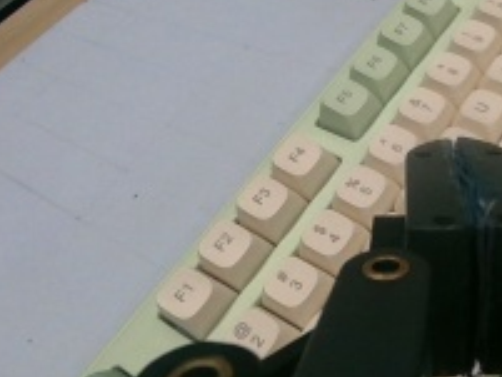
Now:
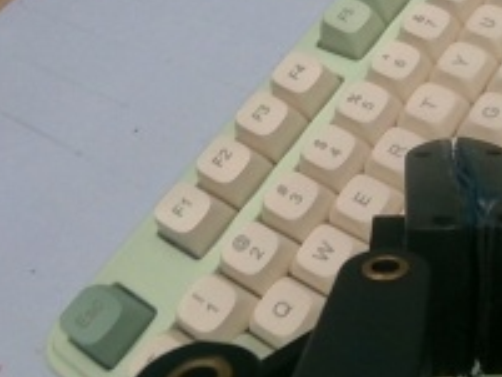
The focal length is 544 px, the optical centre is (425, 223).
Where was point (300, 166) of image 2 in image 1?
[300, 250]
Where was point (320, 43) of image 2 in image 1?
[319, 122]
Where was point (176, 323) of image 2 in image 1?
out of view
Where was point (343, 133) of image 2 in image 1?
[341, 218]
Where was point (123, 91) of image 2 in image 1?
[123, 154]
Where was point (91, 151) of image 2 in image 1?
[90, 215]
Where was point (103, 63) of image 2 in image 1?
[104, 125]
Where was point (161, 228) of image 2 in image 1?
[162, 311]
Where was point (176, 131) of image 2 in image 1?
[175, 197]
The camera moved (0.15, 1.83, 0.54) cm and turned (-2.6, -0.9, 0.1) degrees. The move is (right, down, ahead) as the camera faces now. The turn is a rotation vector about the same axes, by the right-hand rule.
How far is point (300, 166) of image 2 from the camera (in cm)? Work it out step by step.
Same point in image 1: (300, 250)
Lens distortion: small
Corrected for the turn = (300, 250) rotated by (2.6, 0.9, -0.1) degrees = (309, 225)
Shift in y = 225 - 166 = 59 px
Pixels from centre = 225 - 223 = 2 px
Depth = (focal length * move down - pixels from centre * move ahead) / shift = (544 * 1.83 - 2 * 0.54) / 59 = (995.52 - 1.08) / 59 = 994.44 / 59 = 16.9 cm
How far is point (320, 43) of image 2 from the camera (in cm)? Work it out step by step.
Same point in image 1: (319, 122)
Lens distortion: small
Corrected for the turn = (319, 122) rotated by (2.6, 0.9, -0.1) degrees = (327, 97)
Shift in y = 97 - 43 = 54 px
Pixels from centre = 97 - 223 = -126 px
Depth = (focal length * move down - pixels from centre * move ahead) / shift = (544 * 1.83 - (-126) * 0.54) / 54 = (995.52 - (-68.04)) / 54 = 1063.56 / 54 = 19.7 cm
